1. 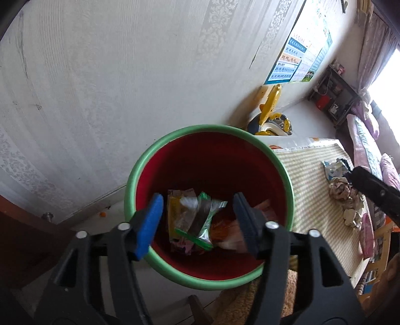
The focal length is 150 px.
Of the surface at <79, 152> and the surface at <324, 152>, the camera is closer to the surface at <79, 152>.
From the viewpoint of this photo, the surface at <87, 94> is 20.6 cm away.
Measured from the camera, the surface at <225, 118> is 66.6 cm away.
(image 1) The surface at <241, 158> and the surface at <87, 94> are 31.0 cm apart.
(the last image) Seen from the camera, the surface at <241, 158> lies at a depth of 27.8 cm.
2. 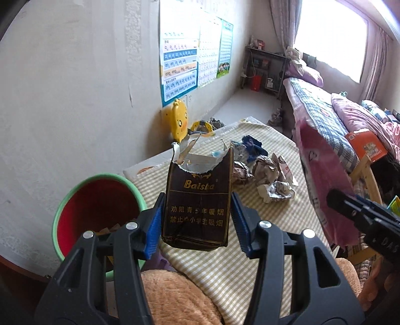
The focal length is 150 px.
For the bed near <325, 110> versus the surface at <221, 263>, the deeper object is the bed near <325, 110>.
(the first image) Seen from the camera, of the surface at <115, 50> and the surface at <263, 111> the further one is the surface at <263, 111>.
